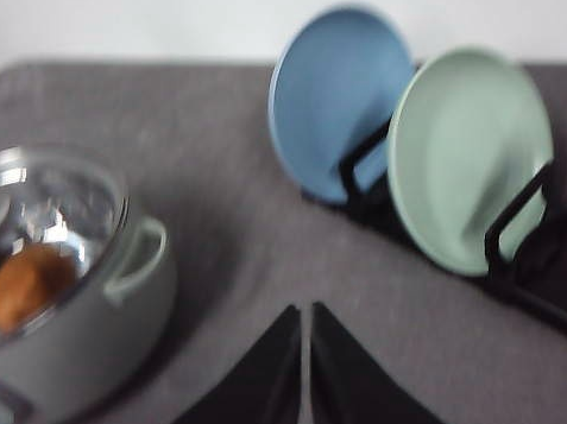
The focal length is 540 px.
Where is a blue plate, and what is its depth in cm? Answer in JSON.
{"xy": [342, 75], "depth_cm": 55.1}
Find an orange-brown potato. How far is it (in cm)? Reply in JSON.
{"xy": [30, 278], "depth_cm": 46.1}
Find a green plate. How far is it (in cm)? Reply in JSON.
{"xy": [468, 132], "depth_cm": 49.2}
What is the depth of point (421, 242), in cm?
43.2
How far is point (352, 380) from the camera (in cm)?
8.9
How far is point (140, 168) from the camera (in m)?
0.708
